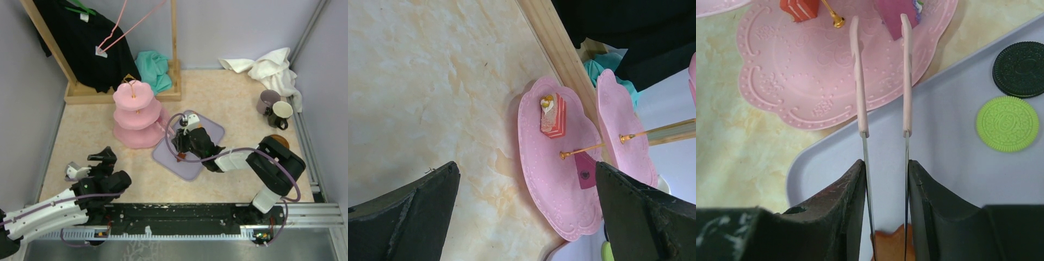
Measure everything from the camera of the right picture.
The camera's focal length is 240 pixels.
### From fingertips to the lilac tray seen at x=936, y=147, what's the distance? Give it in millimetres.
62

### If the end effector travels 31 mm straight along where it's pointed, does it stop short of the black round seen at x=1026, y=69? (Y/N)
Y

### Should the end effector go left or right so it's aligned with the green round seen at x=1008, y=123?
right

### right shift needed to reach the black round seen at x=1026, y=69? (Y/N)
Y

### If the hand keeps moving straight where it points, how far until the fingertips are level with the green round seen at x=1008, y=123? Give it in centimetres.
3.9

